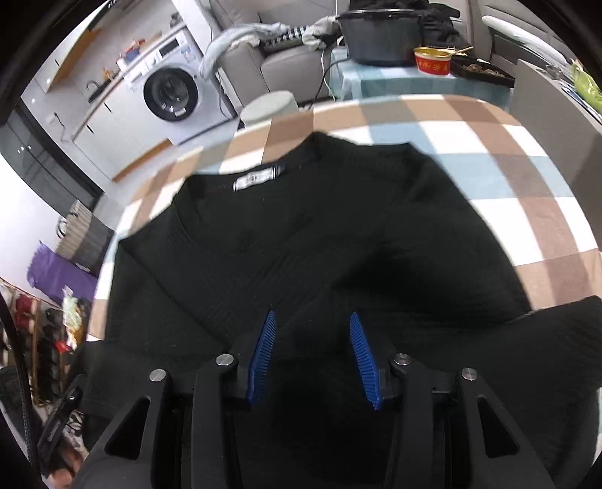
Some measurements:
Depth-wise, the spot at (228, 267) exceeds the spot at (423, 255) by 5.3 cm.
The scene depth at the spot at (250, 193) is 22.9 cm.
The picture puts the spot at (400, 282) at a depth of 13.8 cm.
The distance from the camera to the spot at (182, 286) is 17.5 cm.
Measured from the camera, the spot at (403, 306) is 13.6 cm away.
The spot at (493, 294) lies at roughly 11.2 cm from the camera.
